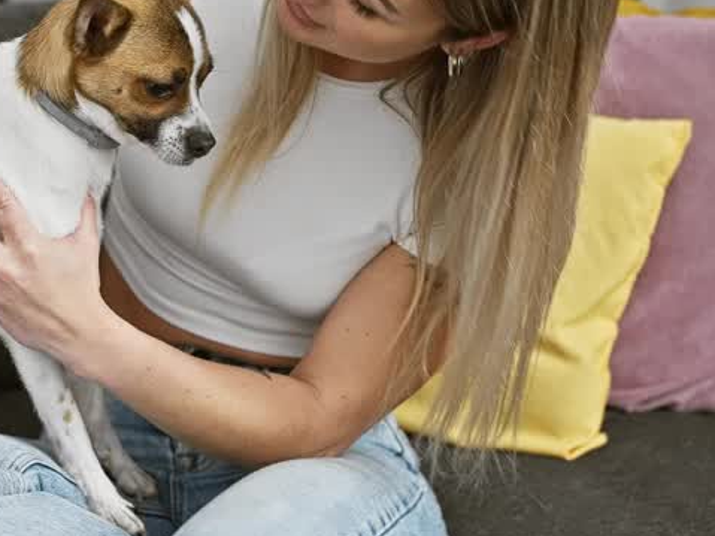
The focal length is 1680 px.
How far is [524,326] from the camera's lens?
5.27 ft

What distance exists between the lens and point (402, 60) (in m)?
1.57

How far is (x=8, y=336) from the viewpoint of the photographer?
4.82 feet

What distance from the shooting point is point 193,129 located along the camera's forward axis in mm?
1467

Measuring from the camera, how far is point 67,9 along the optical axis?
145 cm

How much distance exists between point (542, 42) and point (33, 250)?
18.6 inches

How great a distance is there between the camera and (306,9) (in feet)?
4.69

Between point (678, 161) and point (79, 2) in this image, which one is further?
point (678, 161)

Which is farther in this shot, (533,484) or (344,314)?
(533,484)

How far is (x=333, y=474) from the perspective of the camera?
1501 millimetres

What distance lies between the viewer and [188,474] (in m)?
1.64

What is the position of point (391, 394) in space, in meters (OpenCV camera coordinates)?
(0.03, 0.12, 1.57)

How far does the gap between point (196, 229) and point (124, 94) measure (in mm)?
186

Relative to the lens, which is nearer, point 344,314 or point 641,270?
point 344,314

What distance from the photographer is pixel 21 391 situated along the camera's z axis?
2130 mm

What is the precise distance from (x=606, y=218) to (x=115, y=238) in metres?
0.65

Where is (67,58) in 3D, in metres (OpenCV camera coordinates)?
(-0.25, -0.18, 1.44)

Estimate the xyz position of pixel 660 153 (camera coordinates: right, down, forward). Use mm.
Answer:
(366, -141, 2099)

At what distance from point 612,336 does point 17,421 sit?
28.4 inches

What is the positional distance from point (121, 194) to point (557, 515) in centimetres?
58

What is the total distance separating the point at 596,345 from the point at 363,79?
57cm
